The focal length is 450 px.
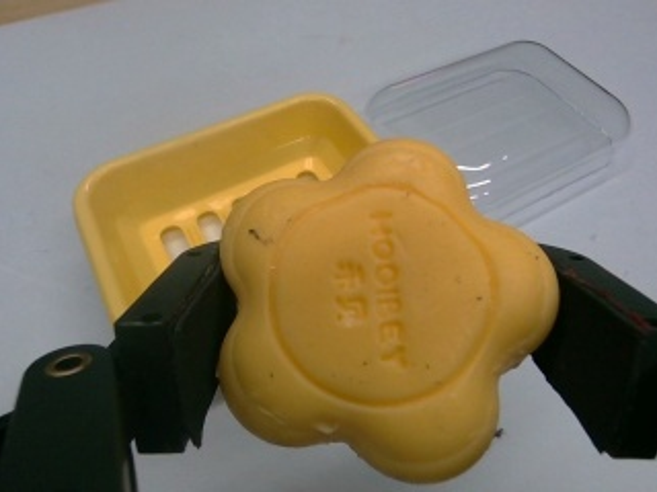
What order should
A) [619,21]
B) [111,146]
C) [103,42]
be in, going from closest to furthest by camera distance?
[111,146] → [103,42] → [619,21]

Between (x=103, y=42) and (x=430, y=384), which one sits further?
(x=103, y=42)

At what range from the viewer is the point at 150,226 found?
20.4 centimetres

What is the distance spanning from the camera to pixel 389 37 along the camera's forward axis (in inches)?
12.15

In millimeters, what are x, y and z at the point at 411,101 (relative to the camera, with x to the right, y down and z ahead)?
(51, -88, 271)

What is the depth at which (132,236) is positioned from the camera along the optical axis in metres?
0.197

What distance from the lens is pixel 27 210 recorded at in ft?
0.726

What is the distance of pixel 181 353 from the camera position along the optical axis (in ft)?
0.216

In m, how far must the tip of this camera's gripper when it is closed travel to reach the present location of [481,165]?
0.158

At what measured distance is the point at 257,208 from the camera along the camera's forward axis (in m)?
0.070

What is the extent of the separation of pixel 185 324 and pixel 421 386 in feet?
0.117

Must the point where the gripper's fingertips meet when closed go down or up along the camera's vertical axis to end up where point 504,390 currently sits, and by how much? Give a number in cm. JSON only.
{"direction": "down", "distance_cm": 5.0}

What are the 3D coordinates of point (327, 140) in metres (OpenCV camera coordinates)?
(0.000, -0.053, 0.224)

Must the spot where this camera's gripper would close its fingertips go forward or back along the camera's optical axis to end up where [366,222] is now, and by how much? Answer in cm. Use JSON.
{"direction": "back", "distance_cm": 4.6}

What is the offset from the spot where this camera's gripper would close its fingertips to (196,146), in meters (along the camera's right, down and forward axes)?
(-0.071, -0.052, 0.087)

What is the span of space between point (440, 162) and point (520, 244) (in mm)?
19

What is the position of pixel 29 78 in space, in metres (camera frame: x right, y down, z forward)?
(-0.185, -0.104, 0.277)

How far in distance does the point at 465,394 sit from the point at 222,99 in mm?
250

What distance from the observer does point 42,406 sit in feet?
0.181

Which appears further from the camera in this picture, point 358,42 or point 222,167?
point 358,42

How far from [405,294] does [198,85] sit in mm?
255

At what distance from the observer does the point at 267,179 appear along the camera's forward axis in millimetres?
222

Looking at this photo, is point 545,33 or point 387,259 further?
point 545,33

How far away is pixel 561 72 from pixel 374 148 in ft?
0.905

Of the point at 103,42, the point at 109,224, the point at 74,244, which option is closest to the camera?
the point at 109,224

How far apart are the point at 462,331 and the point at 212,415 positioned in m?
0.135

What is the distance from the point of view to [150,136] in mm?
251
